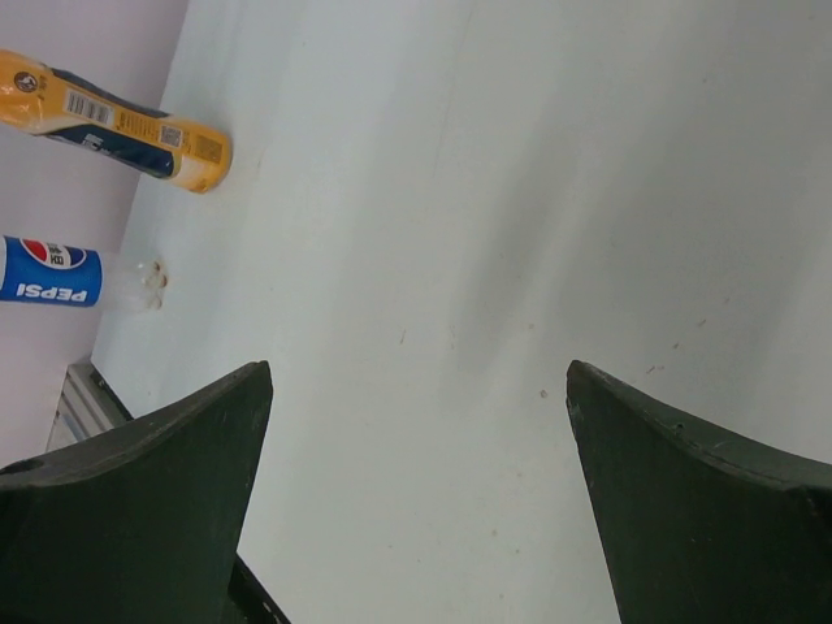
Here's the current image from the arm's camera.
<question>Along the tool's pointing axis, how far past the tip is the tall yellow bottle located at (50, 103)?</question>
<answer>I'd say 27.7 centimeters.</answer>
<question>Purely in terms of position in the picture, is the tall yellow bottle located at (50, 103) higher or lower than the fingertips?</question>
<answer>In the picture, the tall yellow bottle located at (50, 103) appears higher than the fingertips.</answer>
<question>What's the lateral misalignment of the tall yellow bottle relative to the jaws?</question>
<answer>27.5 centimeters left or so.</answer>
